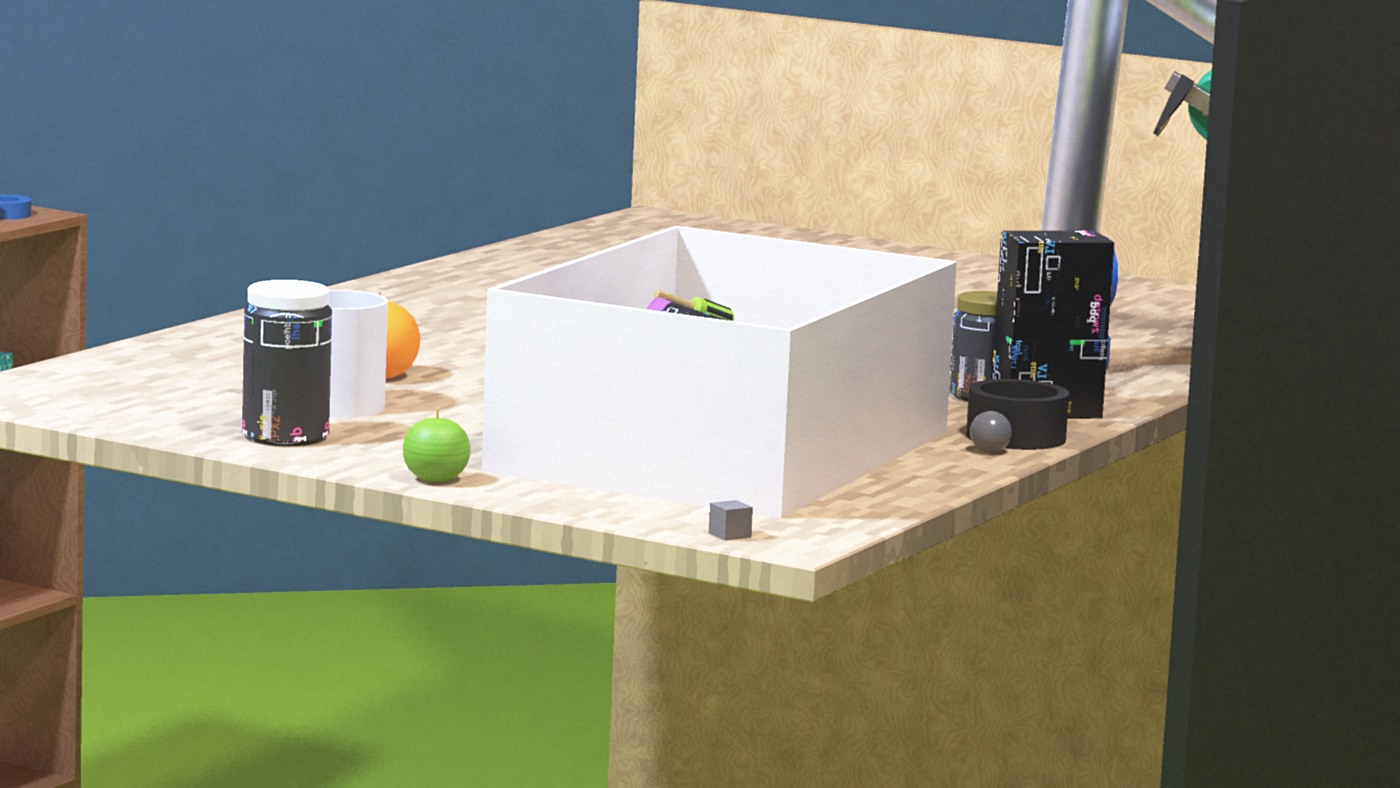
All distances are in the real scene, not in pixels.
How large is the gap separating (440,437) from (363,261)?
2899 millimetres

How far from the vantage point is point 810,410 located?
11.885ft

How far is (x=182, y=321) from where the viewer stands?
645.7 cm

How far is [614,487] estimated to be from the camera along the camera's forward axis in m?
3.658

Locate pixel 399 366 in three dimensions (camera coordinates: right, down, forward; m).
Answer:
(-0.300, -0.027, 4.049)

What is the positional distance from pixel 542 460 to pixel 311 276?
2.861 metres

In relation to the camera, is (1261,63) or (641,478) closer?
(1261,63)

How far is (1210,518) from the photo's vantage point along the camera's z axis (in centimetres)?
325.0

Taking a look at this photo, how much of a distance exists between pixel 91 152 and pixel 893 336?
2833 mm

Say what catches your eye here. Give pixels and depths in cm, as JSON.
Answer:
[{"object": "jar", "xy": [287, 363], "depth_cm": 375.3}]

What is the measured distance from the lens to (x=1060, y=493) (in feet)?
16.073

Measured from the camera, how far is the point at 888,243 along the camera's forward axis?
4.933 m

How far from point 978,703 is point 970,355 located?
3.362 ft

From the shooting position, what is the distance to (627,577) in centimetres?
522.3

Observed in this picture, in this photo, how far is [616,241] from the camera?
4.868 meters

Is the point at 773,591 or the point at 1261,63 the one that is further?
the point at 773,591

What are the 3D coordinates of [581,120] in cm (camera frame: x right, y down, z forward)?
(-19.1, -44.2, 655.1)

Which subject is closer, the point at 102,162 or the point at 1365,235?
the point at 1365,235
